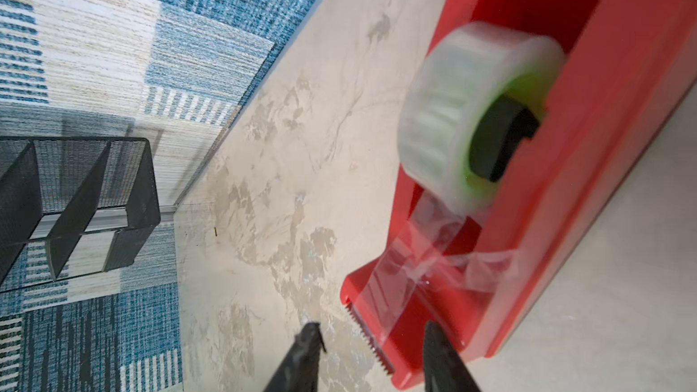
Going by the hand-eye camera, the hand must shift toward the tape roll up.
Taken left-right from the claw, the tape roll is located 28 millimetres to the right.
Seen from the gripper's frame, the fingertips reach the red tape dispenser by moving 43 millimetres to the right, 68 millimetres up and 11 millimetres forward.
